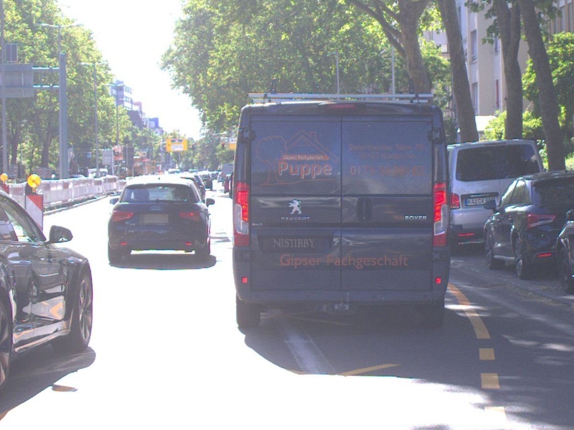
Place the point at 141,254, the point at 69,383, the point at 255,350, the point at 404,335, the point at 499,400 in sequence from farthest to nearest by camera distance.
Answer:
1. the point at 141,254
2. the point at 404,335
3. the point at 255,350
4. the point at 69,383
5. the point at 499,400

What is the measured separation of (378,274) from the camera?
14735mm

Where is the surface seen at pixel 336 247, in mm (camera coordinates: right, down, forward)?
(440, 287, 14705)

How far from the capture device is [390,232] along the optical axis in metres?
14.6

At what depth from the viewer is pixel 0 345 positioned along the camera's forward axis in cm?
1046

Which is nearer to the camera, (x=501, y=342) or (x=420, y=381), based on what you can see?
(x=420, y=381)

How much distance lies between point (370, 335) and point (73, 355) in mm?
3190

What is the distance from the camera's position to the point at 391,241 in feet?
48.1

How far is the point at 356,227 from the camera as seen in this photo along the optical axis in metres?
14.7

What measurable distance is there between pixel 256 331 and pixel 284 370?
104 inches

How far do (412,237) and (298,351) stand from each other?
5.12ft

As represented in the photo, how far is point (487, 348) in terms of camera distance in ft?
46.2

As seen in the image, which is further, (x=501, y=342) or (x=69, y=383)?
(x=501, y=342)

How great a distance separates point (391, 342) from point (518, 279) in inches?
327

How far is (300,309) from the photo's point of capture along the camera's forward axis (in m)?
15.2

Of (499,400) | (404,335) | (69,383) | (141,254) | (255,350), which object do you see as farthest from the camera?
(141,254)

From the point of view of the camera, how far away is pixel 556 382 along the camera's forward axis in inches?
466

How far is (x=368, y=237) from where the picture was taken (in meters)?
14.6

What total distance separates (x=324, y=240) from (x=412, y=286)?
2.93ft

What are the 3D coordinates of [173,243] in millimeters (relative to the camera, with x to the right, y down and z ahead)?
(-1853, 463, 26852)

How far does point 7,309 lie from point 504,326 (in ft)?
21.9

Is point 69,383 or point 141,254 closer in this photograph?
point 69,383

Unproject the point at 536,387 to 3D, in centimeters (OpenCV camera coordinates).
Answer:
(175, 120, 1145)
